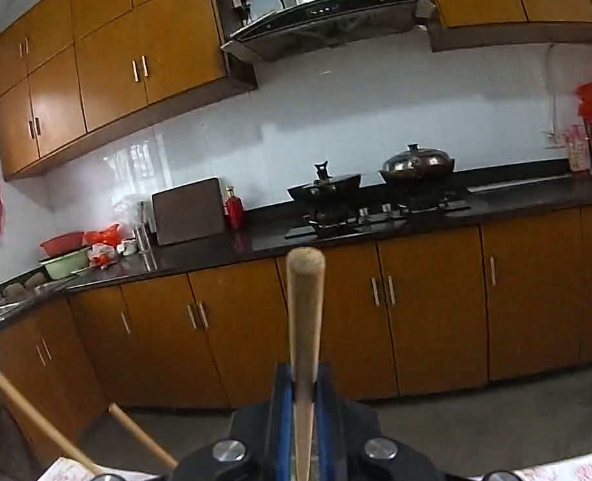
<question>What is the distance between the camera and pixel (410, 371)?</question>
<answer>1.45 m.</answer>
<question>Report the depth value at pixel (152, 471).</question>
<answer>1.35 m.</answer>
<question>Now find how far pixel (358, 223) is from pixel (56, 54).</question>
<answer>1.82 m.</answer>
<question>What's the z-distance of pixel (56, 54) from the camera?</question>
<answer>1.70 m.</answer>
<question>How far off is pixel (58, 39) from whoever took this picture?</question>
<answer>1.68 m.</answer>
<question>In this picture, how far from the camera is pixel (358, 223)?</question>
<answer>1.49 m.</answer>
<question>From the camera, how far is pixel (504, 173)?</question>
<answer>1.70 m.</answer>
